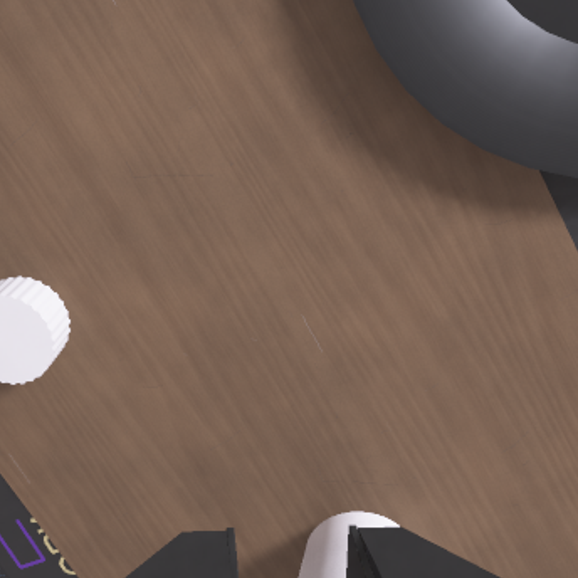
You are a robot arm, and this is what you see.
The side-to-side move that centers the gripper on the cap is 8.3 centimetres to the left.
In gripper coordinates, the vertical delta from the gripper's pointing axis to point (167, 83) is 3.9 centimetres up.
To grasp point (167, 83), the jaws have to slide left.
